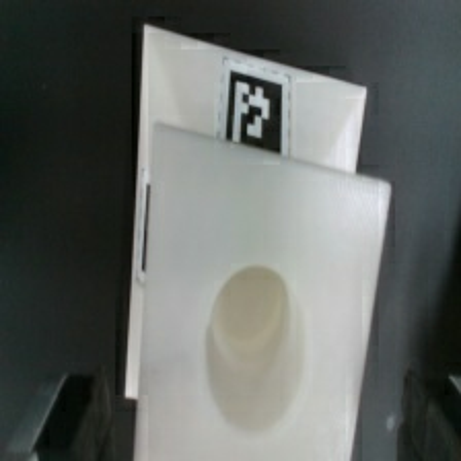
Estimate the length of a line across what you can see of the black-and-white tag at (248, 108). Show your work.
True span ≈ 2.5 cm
Edges: (221, 108), (289, 108)
Apparent span = 289 − 221 = 68 px
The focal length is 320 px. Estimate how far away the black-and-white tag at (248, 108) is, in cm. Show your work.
Depth = focal length × true span ÷ apparent span = 320 × 2.5 ÷ 68 = 11.8 cm
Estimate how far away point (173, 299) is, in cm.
7.8
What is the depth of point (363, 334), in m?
0.080
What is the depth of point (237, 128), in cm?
12.1
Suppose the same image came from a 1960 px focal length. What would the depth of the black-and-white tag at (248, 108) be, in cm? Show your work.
Depth = focal length × true span ÷ apparent span = 1960 × 2.5 ÷ 68 = 72.1 cm
